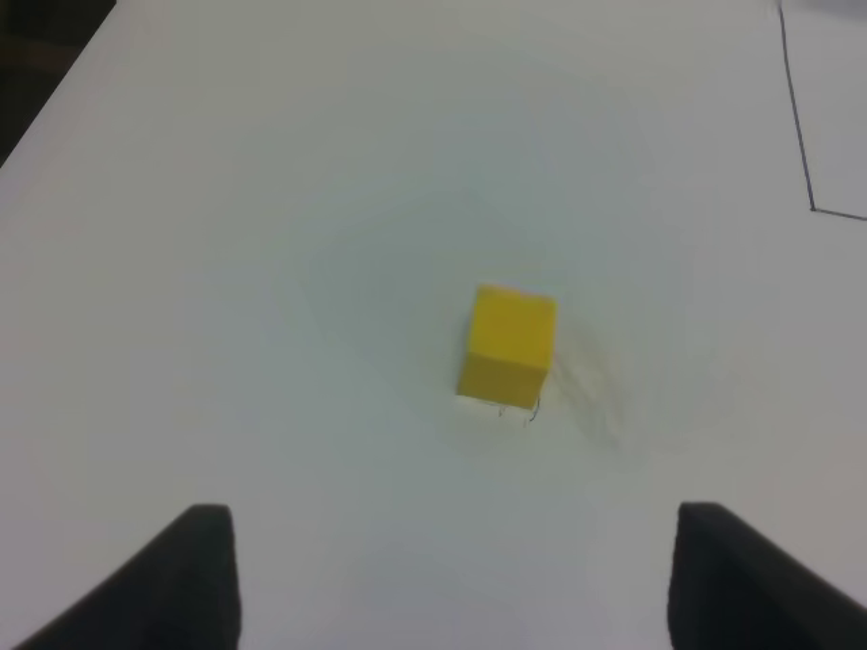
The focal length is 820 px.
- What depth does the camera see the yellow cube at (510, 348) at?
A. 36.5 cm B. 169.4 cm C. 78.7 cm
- A
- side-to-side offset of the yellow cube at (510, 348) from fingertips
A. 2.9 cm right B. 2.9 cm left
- A
